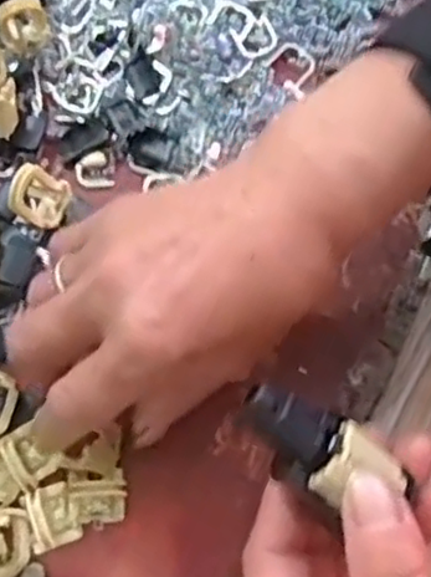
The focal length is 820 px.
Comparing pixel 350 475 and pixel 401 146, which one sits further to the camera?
pixel 401 146

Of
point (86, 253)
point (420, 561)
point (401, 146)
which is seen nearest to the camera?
point (420, 561)

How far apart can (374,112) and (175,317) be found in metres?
0.089

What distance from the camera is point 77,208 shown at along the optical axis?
1.153ft

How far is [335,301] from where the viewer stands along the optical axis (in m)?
0.337

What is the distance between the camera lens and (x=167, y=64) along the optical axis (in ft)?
1.164

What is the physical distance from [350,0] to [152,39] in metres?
0.091

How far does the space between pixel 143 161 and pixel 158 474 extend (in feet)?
0.427

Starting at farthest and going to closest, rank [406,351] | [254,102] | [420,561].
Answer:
[254,102] > [406,351] > [420,561]

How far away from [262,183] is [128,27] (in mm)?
142

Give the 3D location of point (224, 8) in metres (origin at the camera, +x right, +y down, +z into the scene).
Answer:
(0.004, -0.126, 0.361)

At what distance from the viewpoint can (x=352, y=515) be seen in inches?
8.65

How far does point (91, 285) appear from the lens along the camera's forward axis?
0.844 ft

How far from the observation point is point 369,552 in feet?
0.696

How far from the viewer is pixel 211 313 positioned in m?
0.254

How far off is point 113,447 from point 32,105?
156 mm

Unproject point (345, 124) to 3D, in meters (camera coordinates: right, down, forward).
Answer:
(0.041, -0.052, 0.260)

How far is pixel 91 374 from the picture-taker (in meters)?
0.258

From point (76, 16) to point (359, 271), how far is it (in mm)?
176

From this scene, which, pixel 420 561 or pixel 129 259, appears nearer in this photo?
pixel 420 561

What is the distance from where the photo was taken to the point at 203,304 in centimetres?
25.3

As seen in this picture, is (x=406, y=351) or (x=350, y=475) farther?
(x=406, y=351)

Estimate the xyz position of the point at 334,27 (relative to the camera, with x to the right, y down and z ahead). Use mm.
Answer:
(54, -117, 364)
